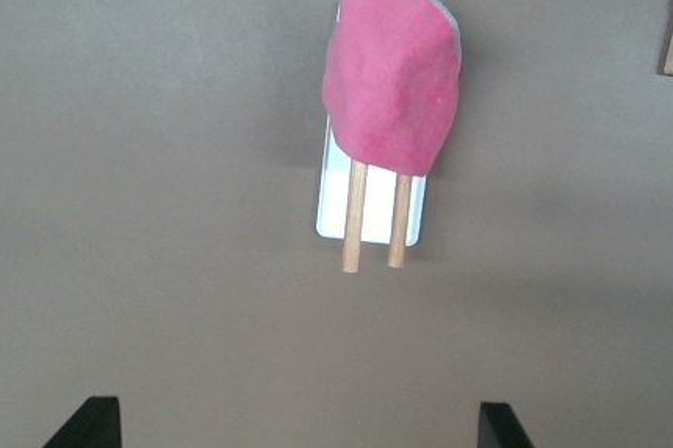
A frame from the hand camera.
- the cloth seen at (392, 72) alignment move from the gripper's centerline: right: 5.0 centimeters and up: 13.7 centimeters
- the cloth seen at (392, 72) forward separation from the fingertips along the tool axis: 31.3 centimeters
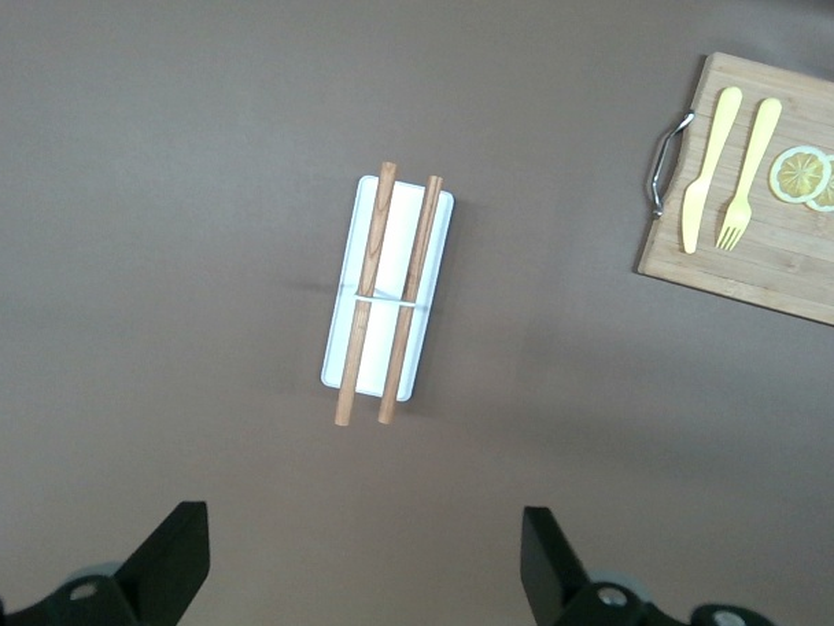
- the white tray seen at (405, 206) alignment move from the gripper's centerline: right: 1.6 centimeters and up: 16.1 centimeters
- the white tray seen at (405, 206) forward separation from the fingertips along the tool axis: 40.5 centimeters
